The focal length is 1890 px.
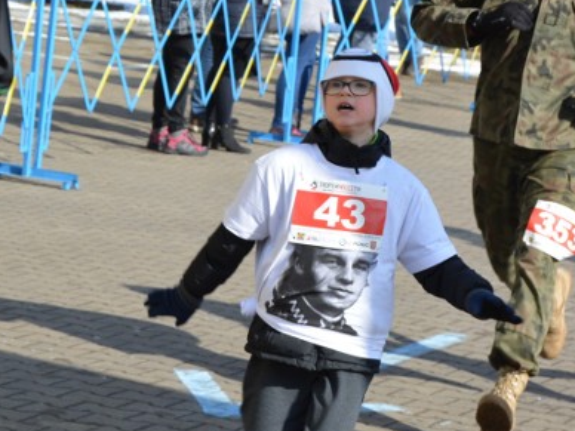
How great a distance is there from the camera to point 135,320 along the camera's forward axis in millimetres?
8157

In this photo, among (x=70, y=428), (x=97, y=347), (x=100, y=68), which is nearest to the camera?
(x=70, y=428)

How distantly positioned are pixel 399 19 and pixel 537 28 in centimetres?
1201

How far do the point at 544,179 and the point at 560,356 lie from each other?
175 cm

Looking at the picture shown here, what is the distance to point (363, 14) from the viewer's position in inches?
608

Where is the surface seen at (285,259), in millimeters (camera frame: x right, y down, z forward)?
(-6, 116, 4960)

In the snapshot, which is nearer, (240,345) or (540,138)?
(540,138)

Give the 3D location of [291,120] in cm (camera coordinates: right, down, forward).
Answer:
(3, -70, 1406)

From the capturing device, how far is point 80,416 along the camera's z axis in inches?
257

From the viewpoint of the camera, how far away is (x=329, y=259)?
4.95 metres

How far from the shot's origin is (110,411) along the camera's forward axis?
21.7 feet

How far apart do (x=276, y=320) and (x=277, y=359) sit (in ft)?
0.33

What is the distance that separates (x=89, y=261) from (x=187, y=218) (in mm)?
1530

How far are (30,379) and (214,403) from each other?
0.69m

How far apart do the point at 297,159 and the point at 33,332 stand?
295 centimetres

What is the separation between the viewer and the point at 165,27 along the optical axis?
42.6ft

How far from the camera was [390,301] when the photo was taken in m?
5.04

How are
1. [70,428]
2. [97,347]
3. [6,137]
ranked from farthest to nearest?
[6,137] → [97,347] → [70,428]

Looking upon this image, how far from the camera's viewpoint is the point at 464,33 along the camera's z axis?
6661 millimetres

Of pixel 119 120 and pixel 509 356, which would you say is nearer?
pixel 509 356

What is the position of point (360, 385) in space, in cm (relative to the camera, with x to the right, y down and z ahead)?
(19, 45, 497)

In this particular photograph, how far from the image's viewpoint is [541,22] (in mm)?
6612

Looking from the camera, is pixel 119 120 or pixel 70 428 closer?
pixel 70 428
